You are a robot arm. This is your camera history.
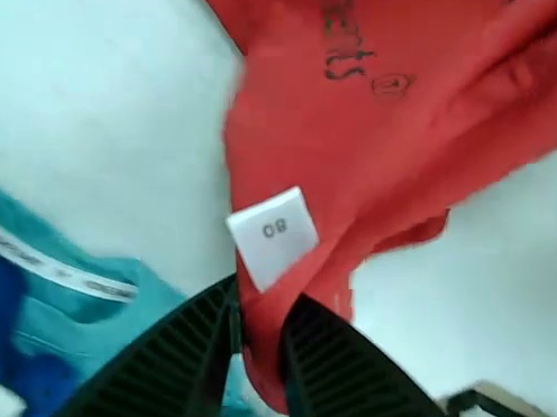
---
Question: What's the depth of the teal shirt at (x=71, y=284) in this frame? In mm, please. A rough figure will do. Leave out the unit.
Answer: 234

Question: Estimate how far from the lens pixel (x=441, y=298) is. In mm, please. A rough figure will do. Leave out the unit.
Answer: 231

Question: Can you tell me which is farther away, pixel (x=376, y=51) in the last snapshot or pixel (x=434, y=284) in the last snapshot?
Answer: pixel (x=434, y=284) in the last snapshot

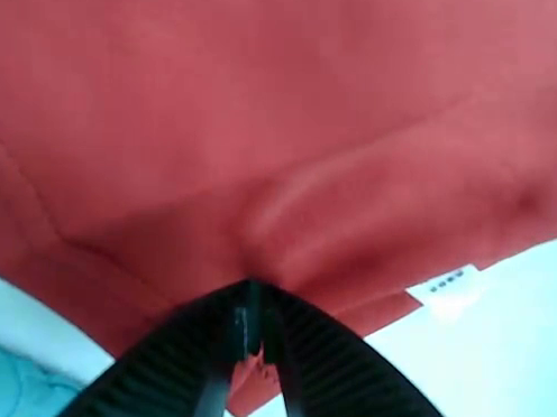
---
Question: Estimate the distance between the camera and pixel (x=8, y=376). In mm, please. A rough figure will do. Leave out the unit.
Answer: 116

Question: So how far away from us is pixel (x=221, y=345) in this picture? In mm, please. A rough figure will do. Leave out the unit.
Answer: 102

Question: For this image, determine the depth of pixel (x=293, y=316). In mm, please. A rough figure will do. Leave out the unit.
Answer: 111

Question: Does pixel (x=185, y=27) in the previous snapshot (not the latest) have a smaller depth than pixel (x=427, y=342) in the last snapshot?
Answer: Nope

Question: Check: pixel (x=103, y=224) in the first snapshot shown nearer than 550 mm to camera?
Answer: Yep

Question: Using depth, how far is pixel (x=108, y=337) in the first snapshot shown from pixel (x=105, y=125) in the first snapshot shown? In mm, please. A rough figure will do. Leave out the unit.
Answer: 94

